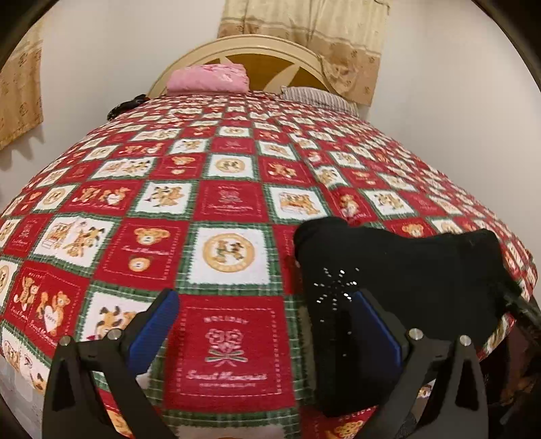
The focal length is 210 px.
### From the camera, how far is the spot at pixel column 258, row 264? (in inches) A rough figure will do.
Around 8 inches.

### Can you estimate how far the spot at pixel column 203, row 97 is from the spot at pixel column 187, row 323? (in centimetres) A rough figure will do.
Around 136 centimetres.

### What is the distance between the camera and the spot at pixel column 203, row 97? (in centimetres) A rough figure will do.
Around 109 centimetres.

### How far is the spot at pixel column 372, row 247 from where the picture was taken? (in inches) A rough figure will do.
Around 6 inches.

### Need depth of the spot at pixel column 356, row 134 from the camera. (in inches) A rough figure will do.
Around 30 inches.

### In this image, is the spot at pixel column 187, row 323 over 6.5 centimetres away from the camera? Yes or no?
Yes.

